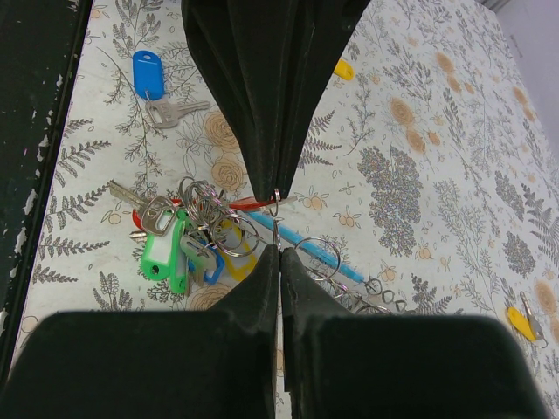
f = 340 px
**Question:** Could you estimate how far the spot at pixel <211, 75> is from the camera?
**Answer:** Roughly 14.1 centimeters

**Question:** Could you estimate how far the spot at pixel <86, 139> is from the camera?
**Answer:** Roughly 22.8 centimeters

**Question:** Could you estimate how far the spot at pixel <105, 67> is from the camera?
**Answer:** Roughly 25.4 centimeters

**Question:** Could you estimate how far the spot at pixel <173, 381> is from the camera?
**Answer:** Roughly 3.0 centimeters

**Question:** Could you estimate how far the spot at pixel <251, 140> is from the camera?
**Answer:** Roughly 13.3 centimeters

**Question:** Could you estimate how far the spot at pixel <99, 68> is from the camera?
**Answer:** Roughly 25.1 centimeters

